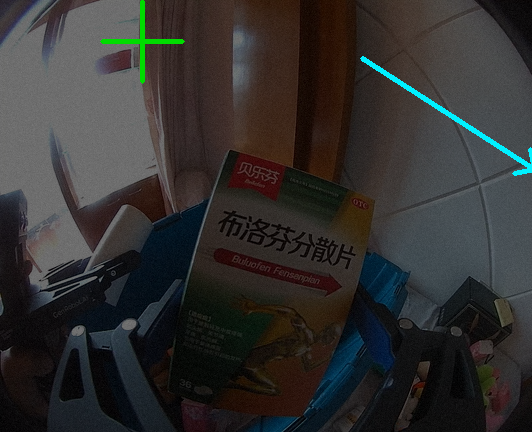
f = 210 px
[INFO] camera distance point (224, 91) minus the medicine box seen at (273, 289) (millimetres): 842
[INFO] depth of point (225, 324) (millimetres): 87
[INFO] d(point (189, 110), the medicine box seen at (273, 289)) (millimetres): 1331
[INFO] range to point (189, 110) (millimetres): 1076
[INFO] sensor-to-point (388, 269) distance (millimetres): 298
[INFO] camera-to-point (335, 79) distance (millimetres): 417
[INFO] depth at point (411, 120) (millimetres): 403
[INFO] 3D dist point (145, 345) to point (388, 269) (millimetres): 352
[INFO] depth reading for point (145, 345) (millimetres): 59
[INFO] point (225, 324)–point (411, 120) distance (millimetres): 627
